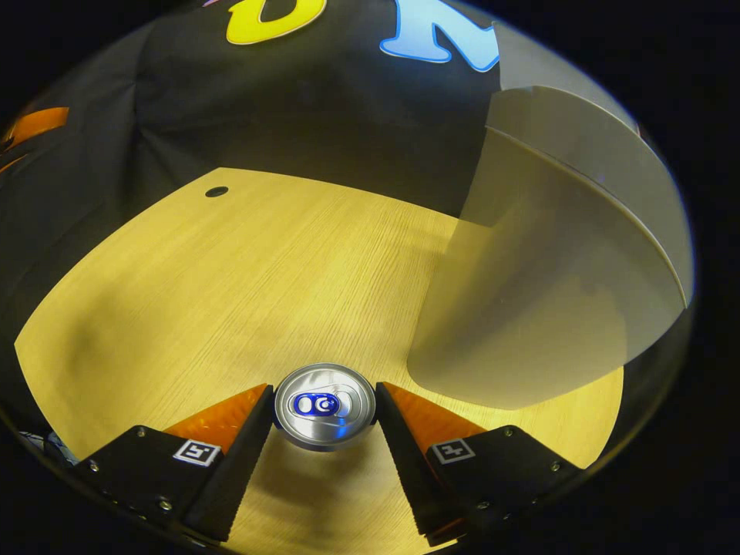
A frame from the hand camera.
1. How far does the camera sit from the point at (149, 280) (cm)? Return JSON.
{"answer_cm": 24.7}
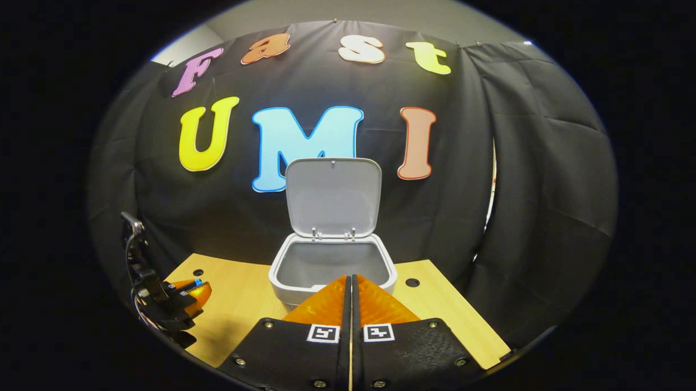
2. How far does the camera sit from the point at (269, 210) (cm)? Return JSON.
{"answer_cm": 55.6}
